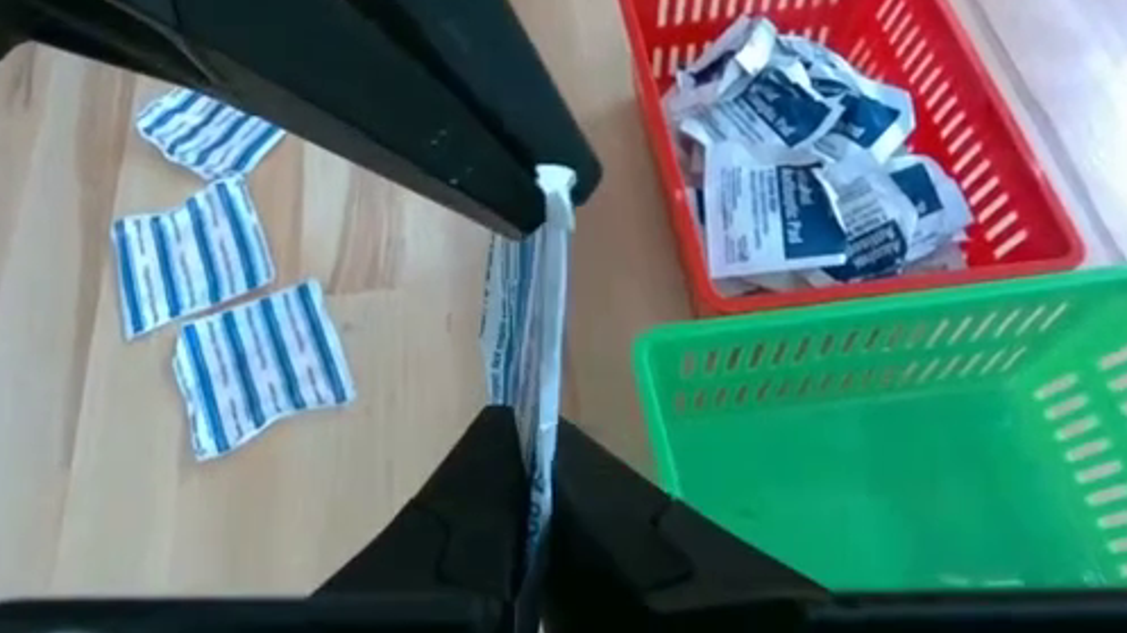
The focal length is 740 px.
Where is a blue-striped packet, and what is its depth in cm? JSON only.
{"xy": [191, 255], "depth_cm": 31.2}
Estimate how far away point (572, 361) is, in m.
0.275
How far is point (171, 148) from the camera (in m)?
0.339
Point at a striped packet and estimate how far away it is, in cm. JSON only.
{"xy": [264, 370], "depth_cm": 28.4}
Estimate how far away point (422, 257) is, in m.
0.302
